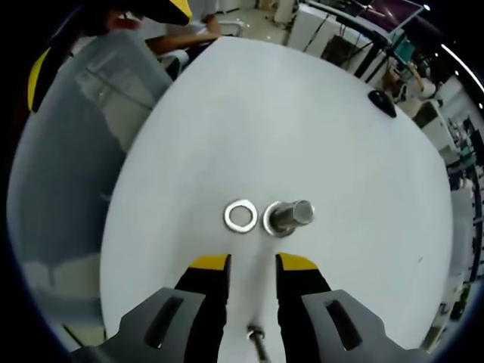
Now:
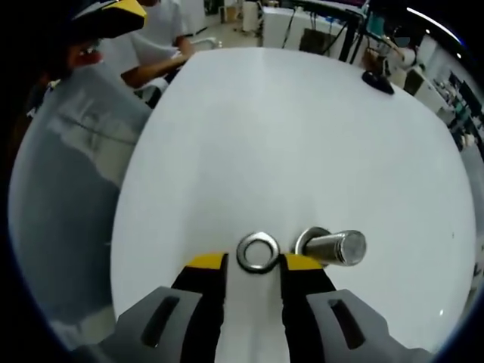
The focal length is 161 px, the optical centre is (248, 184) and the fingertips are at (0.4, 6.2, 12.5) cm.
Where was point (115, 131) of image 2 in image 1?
[130, 89]
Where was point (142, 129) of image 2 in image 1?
[159, 96]
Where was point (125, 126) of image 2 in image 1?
[143, 89]
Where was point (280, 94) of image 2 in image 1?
[288, 94]
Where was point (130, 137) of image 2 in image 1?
[146, 100]
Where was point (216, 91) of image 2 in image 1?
[233, 78]
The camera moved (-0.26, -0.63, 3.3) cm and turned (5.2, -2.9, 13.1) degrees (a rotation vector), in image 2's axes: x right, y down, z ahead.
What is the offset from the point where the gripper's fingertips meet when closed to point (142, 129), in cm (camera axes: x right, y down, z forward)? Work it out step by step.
Same point in image 1: (159, 96)
Lens distortion: too large to triangulate
Depth by eye ≈ 19.7 cm
Right of the camera ≈ -16.3 cm
Down from the camera ≈ -8.4 cm
Offset = (right, down, depth) - fingertips = (-16.3, -8.4, 19.7) - (0.4, 6.2, 12.5) = (-16.7, -14.6, 7.2) cm
If I closed now, would that point be between the fingertips? no
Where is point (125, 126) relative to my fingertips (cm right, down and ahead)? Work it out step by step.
Same point in image 1: (143, 89)
Lens distortion: too large to triangulate
Depth by eye ≈ 17.5 cm
Right of the camera ≈ -18.4 cm
Down from the camera ≈ -8.6 cm
Offset = (right, down, depth) - fingertips = (-18.4, -8.6, 17.5) - (0.4, 6.2, 12.5) = (-18.8, -14.8, 5.0) cm
If I closed now, would that point be between the fingertips? no
